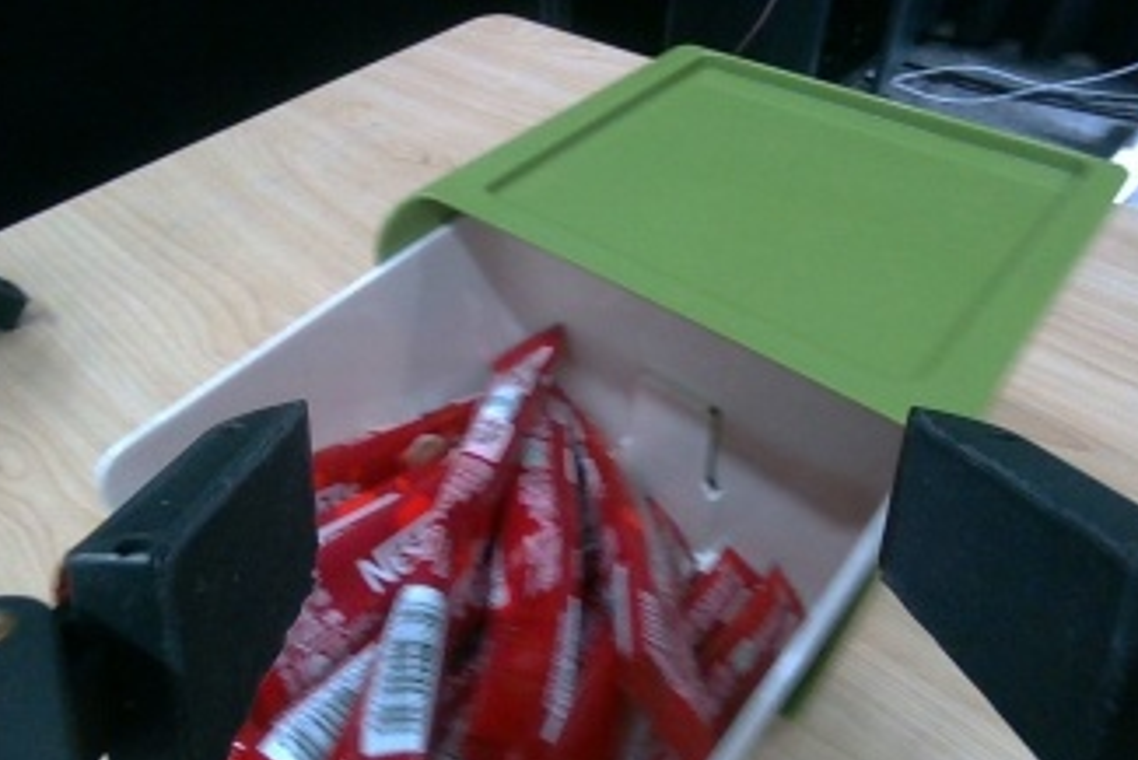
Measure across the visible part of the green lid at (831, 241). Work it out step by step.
Actual size ≈ 13.6 cm
Edge pixels: (502, 147), (1044, 302)
Apparent size = √((1044 - 502)² + (302 - 147)²) = 564 px
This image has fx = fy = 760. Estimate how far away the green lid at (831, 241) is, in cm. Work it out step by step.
Depth = focal length × actual size / apparent size = 760 × 13.6 / 564 = 18.3 cm
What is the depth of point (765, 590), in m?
0.219
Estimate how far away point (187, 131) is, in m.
1.009
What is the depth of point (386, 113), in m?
0.509
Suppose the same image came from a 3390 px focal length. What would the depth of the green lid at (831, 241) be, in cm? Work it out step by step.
Depth = focal length × actual size / apparent size = 3390 × 13.6 / 564 = 81.7 cm
